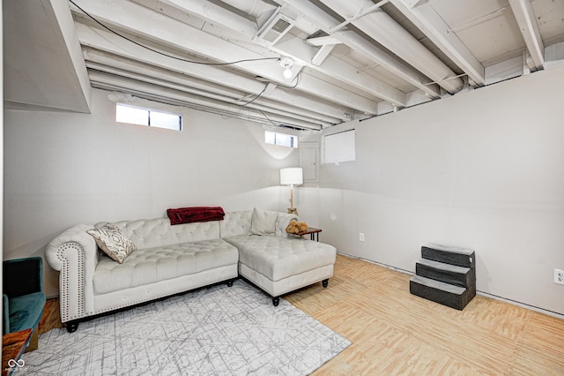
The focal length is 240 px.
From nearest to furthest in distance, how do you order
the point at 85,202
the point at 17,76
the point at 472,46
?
the point at 17,76
the point at 472,46
the point at 85,202

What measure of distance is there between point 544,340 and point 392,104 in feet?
9.80

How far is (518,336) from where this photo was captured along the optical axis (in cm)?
204

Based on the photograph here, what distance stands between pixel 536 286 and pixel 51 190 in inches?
208

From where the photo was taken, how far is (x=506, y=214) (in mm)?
2600

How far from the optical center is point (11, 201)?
253cm

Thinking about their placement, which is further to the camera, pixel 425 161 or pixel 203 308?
pixel 425 161

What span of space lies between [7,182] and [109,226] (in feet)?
3.50

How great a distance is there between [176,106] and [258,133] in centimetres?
145

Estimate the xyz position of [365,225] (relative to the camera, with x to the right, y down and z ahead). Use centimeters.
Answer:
(138, 62, 398)

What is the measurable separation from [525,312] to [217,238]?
11.8 feet

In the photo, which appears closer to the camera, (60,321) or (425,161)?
(60,321)

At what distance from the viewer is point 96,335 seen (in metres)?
2.03

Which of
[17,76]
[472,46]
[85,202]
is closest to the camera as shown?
[17,76]

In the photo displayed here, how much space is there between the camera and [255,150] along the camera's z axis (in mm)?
4375

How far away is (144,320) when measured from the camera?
2250mm

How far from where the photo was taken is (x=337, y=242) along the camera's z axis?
446 centimetres

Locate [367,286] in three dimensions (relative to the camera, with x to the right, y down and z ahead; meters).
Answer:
(1.07, 1.24, 3.03)

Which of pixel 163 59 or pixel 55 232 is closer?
pixel 163 59

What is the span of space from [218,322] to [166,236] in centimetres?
142

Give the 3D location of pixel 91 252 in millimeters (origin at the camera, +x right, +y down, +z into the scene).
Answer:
(-1693, 575, 2127)

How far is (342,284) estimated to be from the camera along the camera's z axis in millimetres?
3074

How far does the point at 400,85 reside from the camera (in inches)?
126
